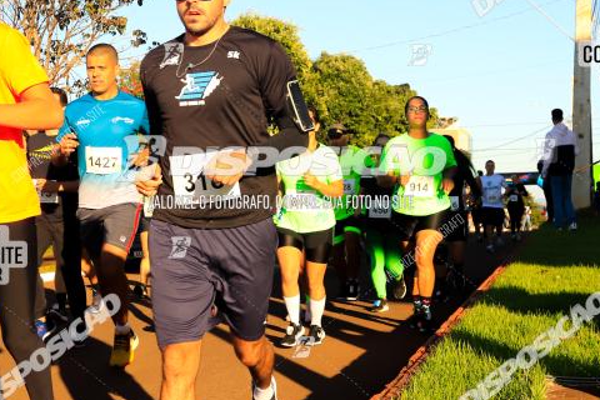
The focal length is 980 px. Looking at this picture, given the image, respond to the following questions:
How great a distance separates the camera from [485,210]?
71.6 ft

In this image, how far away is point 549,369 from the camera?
6240 millimetres

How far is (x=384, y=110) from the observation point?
71735 millimetres

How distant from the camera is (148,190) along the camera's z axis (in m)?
4.65

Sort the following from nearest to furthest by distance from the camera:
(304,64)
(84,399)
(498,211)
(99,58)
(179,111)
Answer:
(179,111)
(84,399)
(99,58)
(498,211)
(304,64)

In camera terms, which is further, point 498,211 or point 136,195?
point 498,211

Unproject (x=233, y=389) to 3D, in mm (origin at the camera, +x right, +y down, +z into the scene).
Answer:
(-481, 1359, 7081)

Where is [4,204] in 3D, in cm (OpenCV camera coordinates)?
(-141, 2, 469)

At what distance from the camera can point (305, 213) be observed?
30.7 feet

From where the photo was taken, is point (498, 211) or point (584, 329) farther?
point (498, 211)

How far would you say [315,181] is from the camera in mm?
8866

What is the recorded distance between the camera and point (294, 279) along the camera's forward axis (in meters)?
9.20

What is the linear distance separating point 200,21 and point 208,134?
53 cm

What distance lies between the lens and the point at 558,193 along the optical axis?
73.0 feet

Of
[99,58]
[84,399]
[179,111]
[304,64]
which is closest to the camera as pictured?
[179,111]

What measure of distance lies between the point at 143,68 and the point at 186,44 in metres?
0.26

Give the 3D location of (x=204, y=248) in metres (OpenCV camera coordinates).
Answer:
(-0.45, 0.22, 4.58)

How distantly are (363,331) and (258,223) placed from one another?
5.37 m

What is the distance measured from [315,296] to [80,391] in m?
2.93

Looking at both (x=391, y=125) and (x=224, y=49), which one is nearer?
(x=224, y=49)

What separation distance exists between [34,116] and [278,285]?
10.2 m

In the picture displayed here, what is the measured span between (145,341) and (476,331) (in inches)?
129

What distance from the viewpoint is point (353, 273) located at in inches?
507
